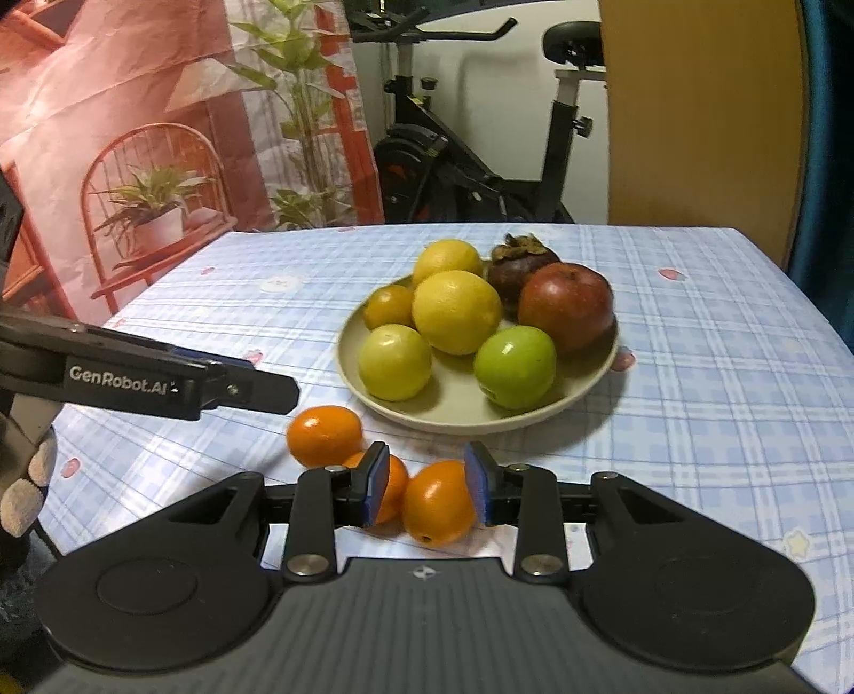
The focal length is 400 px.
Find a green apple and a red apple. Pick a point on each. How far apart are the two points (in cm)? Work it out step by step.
Green apple: pixel (517, 362), depth ≈ 20.5 cm
Red apple: pixel (564, 299), depth ≈ 21.9 cm
Gap in the image plane ≈ 4.8 cm
Depth gap = 21.9 - 20.5 = 1.4 cm
Straight-line distance = √(gap in the image plane² + depth gap²) = √(4.8² + 1.4²) = 5.0 cm
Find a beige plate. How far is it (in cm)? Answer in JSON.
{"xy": [452, 403], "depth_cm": 24.5}
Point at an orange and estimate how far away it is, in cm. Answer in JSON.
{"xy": [437, 502], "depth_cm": 16.3}
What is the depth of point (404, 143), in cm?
117.4
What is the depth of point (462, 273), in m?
0.26
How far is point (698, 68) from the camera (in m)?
0.33
